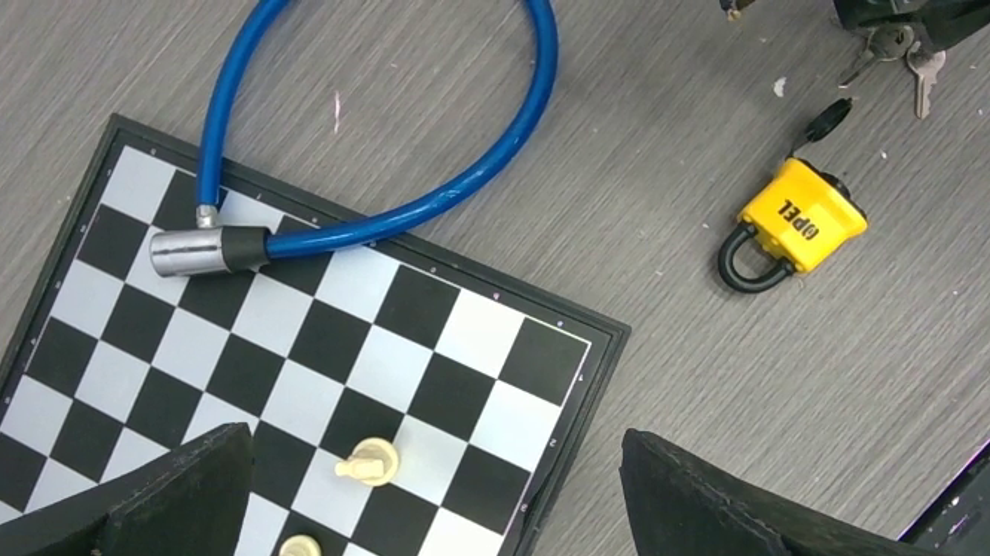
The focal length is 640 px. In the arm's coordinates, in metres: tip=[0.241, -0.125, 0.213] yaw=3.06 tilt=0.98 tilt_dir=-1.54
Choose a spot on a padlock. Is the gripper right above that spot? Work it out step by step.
Padlock: pixel (801, 216)
Where the gripper would land: (496, 430)
Offset right in the image: about 0.148 m
Offset up in the image: about 0.102 m
Image right, in the arm's axes = (cos(yaw), sin(yaw)) = (cos(3.06), sin(3.06)) = (-0.997, 0.082)
Image up, in the arm's axes = (-sin(yaw), cos(yaw)) = (-0.082, -0.997)
Move = offset right * image right + offset up * image up = 0.148 * (-0.997, 0.082) + 0.102 * (-0.082, -0.997) = (-0.156, -0.090) m
Goal = tip + move = (0.241, -0.125) + (-0.156, -0.090) = (0.085, -0.215) m
Length of the move = sqrt((-0.156)^2 + (-0.090)^2) = 0.180 m
Lined up (within 0.02 m)? 0.180 >= 0.02, so no
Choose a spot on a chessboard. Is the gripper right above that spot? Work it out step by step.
Chessboard: pixel (351, 345)
Where the gripper would land: (496, 430)
Offset right in the image: about -0.076 m
Offset up in the image: about 0.044 m
Image right, in the arm's axes = (cos(yaw), sin(yaw)) = (cos(3.06), sin(3.06)) = (-0.997, 0.082)
Image up, in the arm's axes = (-sin(yaw), cos(yaw)) = (-0.082, -0.997)
Move = offset right * image right + offset up * image up = -0.076 * (-0.997, 0.082) + 0.044 * (-0.082, -0.997) = (0.072, -0.050) m
Goal = tip + move = (0.241, -0.125) + (0.072, -0.050) = (0.313, -0.175) m
Length of the move = sqrt(0.072^2 + (-0.050)^2) = 0.088 m
Lined up (within 0.02 m)? 0.088 >= 0.02, so no
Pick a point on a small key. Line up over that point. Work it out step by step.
Small key: pixel (925, 63)
Where the gripper would land: (496, 430)
Offset right in the image: about 0.220 m
Offset up in the image: about 0.188 m
Image right, in the arm's axes = (cos(yaw), sin(yaw)) = (cos(3.06), sin(3.06)) = (-0.997, 0.082)
Image up, in the arm's axes = (-sin(yaw), cos(yaw)) = (-0.082, -0.997)
Move = offset right * image right + offset up * image up = 0.220 * (-0.997, 0.082) + 0.188 * (-0.082, -0.997) = (-0.235, -0.169) m
Goal = tip + move = (0.241, -0.125) + (-0.235, -0.169) = (0.006, -0.294) m
Length of the move = sqrt((-0.235)^2 + (-0.169)^2) = 0.289 m
Lined up to begin with (within 0.02 m)? 0.289 >= 0.02, so no
